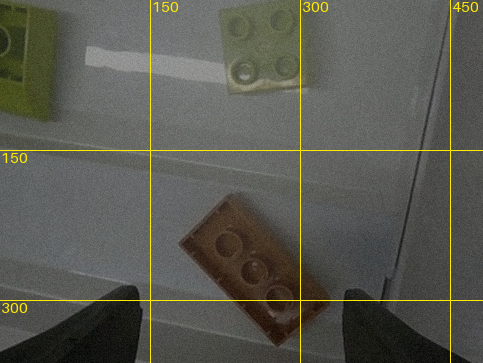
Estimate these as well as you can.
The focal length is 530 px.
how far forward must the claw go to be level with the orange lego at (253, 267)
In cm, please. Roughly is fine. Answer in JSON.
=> {"estimate_cm": 6}
